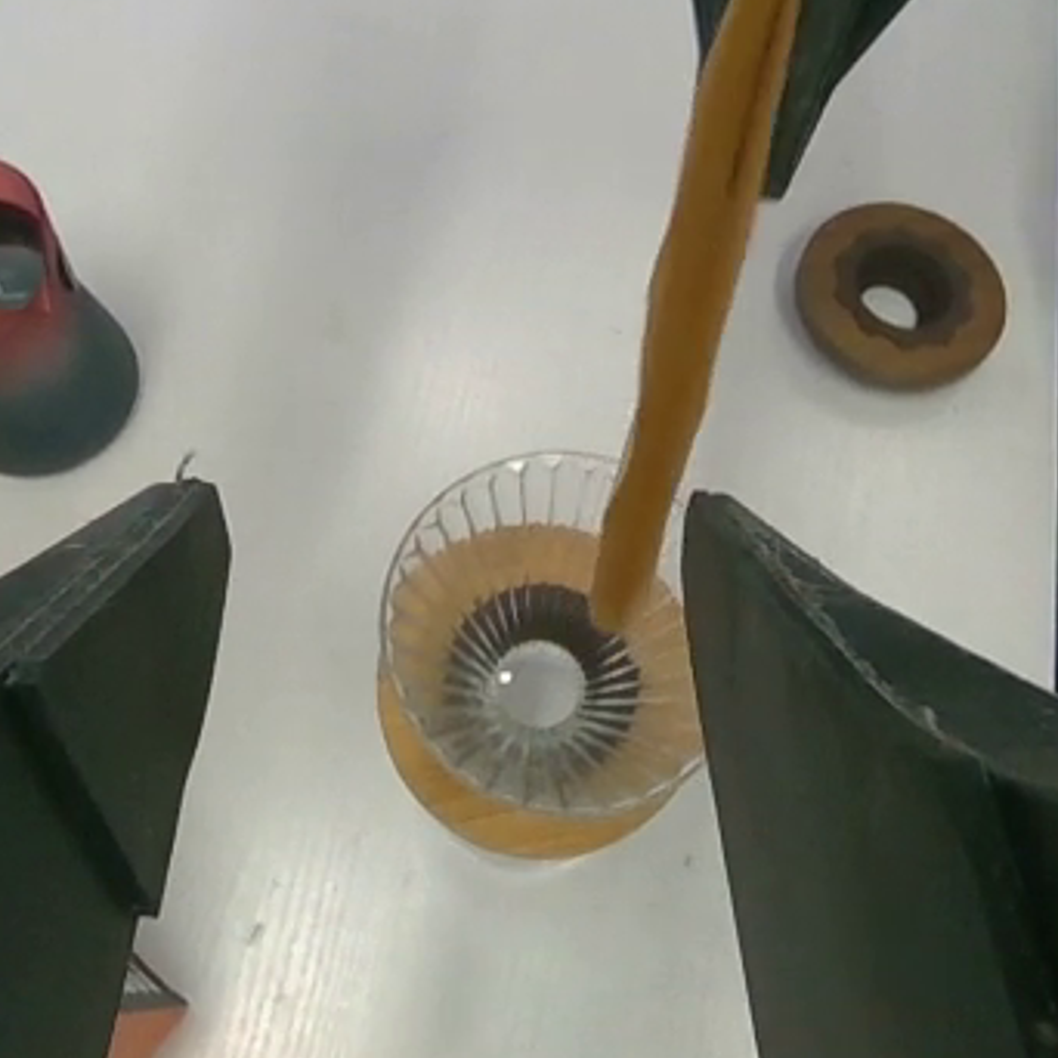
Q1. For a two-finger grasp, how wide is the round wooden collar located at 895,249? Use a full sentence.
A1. To fit around the round wooden collar located at 895,249, the fingers should spread 9.8 centimetres.

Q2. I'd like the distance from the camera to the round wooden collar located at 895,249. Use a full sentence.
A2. In camera coordinates, the round wooden collar located at 895,249 has a depth of 59.4 centimetres.

